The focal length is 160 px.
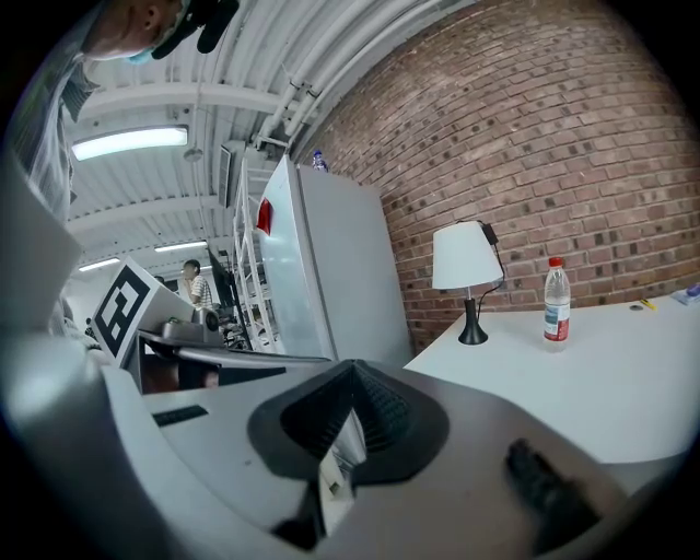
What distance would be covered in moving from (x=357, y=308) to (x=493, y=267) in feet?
1.645

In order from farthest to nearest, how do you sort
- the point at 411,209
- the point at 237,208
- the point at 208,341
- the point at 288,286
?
the point at 237,208, the point at 411,209, the point at 288,286, the point at 208,341

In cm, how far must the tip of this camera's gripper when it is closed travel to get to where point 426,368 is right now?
41.6

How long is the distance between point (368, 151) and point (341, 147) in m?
0.334

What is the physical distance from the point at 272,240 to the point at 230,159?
5.919 feet

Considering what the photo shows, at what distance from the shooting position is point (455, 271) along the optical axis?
1.327 feet

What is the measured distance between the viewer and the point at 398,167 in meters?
0.858

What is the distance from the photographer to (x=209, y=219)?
295.6cm

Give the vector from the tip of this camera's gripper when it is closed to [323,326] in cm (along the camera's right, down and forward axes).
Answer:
(-9.5, 11.4, 44.4)

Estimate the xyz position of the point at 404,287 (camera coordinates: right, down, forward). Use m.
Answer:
(0.311, 0.055, 0.975)

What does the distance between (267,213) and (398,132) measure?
898 mm

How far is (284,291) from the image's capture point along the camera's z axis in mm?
692

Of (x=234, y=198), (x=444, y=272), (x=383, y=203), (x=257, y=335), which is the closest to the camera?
(x=444, y=272)

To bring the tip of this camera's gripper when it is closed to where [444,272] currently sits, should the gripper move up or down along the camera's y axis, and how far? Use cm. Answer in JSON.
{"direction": "up", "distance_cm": 6.8}

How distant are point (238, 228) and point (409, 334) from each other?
6.669 feet

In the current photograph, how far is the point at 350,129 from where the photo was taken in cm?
105.4

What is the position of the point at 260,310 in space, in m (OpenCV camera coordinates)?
(-0.565, 0.198, 0.931)

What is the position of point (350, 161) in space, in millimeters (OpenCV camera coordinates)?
(-17, -904, 1124)

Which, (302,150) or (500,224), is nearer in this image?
(500,224)

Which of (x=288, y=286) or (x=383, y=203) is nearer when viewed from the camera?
(x=288, y=286)

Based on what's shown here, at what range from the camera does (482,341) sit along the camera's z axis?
425 mm

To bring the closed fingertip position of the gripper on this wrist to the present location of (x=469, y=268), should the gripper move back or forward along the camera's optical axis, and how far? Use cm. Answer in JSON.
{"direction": "forward", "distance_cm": 27.5}

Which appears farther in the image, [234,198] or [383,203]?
[234,198]

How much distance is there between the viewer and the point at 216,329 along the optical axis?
12.7cm

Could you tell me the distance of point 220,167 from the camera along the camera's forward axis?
1.554 m

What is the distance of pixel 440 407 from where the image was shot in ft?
0.162

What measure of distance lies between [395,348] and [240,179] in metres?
2.778
